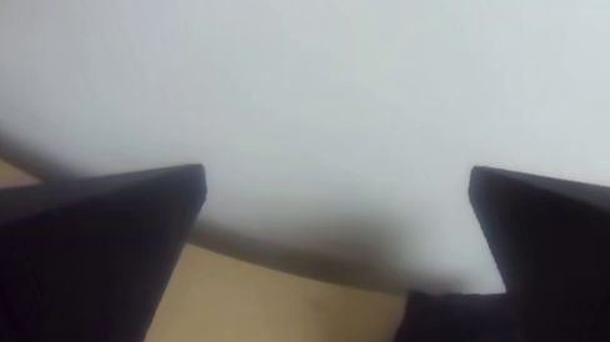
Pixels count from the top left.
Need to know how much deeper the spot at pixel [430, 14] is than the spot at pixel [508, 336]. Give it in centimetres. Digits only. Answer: 8.9
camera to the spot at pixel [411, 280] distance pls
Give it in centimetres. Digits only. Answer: 69.3
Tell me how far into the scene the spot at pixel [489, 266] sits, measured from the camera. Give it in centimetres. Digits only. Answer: 65.7
